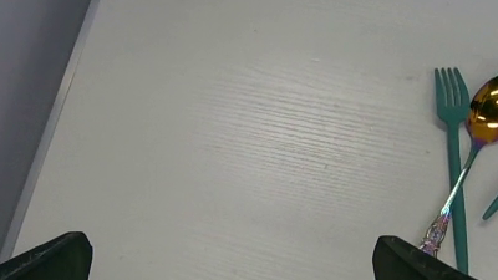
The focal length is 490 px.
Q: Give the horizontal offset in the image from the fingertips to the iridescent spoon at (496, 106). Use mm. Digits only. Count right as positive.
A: 175
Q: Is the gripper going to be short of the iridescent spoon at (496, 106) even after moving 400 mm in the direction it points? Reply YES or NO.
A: NO
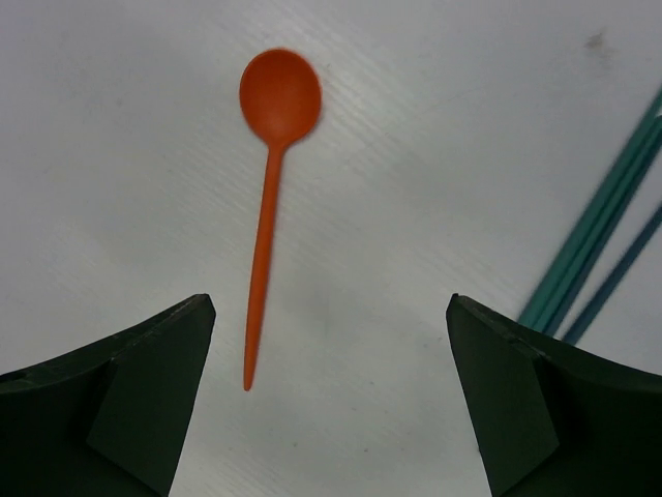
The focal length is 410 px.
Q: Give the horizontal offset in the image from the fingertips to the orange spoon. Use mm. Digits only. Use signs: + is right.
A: -23
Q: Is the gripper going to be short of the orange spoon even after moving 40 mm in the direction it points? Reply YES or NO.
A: YES
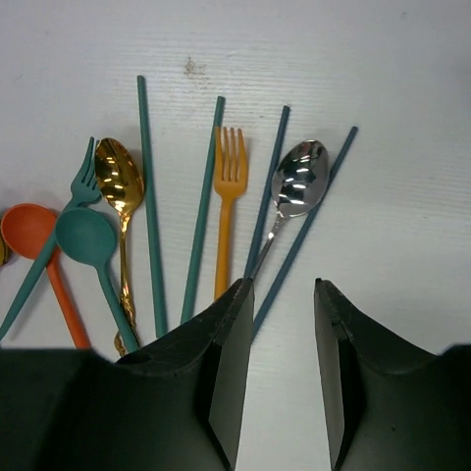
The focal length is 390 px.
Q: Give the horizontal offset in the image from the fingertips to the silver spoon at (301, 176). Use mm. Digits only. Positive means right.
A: 12
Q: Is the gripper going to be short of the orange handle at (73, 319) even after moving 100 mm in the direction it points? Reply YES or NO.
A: NO
